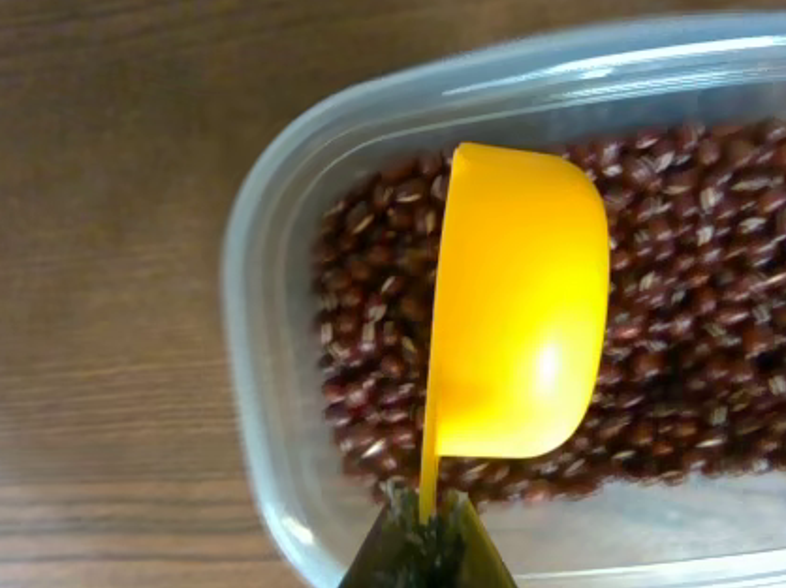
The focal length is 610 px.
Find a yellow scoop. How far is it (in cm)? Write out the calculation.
Pixel: (523, 260)
Opposite edges: (433, 330), (600, 346)
Size in pixels = √((600 − 433)² + (346 − 330)²) = 168 px
True size ≈ 3.1 cm
Depth = focal length × true size / size in pixels = 610 × 3.1 / 168 = 11.3 cm
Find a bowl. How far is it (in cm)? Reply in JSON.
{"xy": [640, 560], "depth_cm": 19.8}
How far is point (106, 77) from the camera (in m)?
0.197
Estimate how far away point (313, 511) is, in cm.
13.0
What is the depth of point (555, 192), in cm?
11.5
